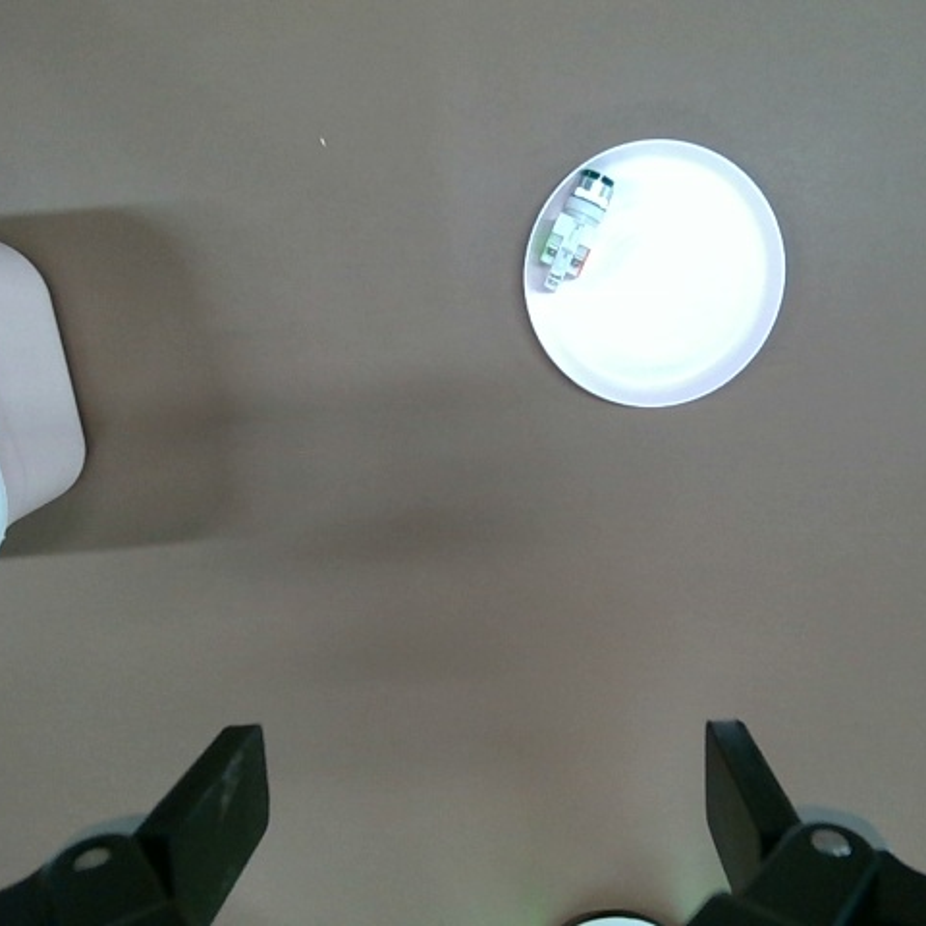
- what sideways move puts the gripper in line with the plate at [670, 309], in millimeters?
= 114 right
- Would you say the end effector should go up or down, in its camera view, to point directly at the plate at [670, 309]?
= up
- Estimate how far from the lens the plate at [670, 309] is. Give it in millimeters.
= 547
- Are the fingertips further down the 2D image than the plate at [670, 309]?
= yes
